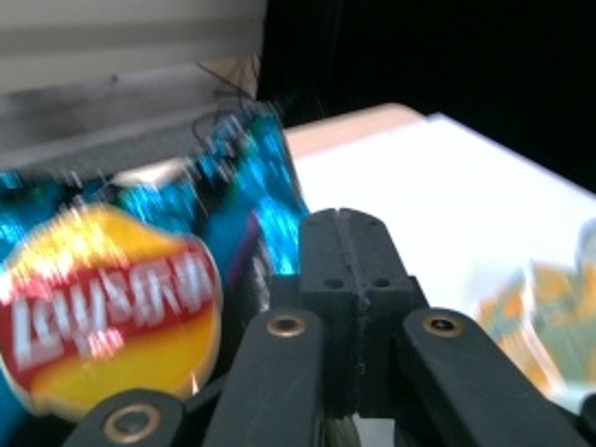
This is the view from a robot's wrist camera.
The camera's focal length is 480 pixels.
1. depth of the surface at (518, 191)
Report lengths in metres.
0.522 metres.
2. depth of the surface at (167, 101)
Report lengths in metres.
1.977 metres.
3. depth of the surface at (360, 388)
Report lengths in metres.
0.084 metres.
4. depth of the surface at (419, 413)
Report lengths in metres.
0.072 metres.
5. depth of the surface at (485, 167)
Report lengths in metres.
0.553 metres.
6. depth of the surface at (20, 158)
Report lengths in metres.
1.482 metres.
